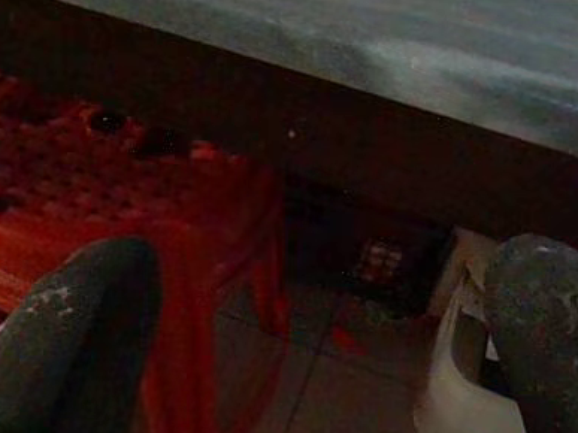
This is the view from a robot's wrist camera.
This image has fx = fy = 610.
range to point (345, 12) (inches)	7.9
point (324, 64) depth value (inches)	7.8
distance camera to point (97, 362) (inches)	2.8
more remote of point (187, 378) and point (377, 30)	point (187, 378)
distance from point (560, 382) to point (97, 362) (inches)	2.2
camera-to-point (88, 199) distance (inches)	18.0
point (560, 382) range from camera (inches)	2.9
